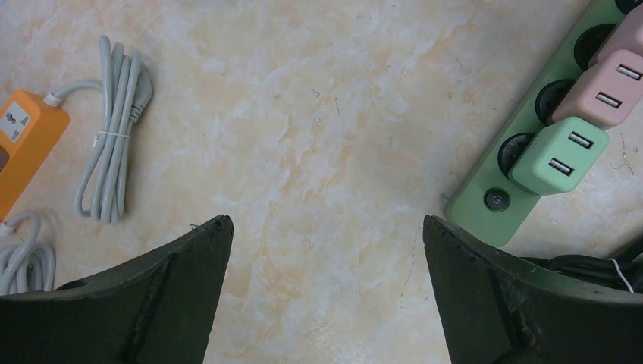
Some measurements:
Which way would a fan aimed from the yellow plug at the green power strip push the air, right or left as seen by the camera?
right

Suppose the wrist-camera picture is spun 180 degrees. Of the green power strip or the green adapter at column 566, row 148, which ends up closer to the image's top?
the green power strip

If the gripper traveled in a straight line from the camera to each object, which trip would be shorter, the green power strip or the yellow plug?
the green power strip

Viewing this image upside down (turned, not mirrored), which side of the yellow plug is the green power strip on, left or right?
left

Pulled directly away from the camera, would the green adapter lead the way ahead of the yellow plug?
no

Were the green adapter exchanged with an item placed at the very middle of the picture, in which direction, left or right, would the green adapter be carried?
left

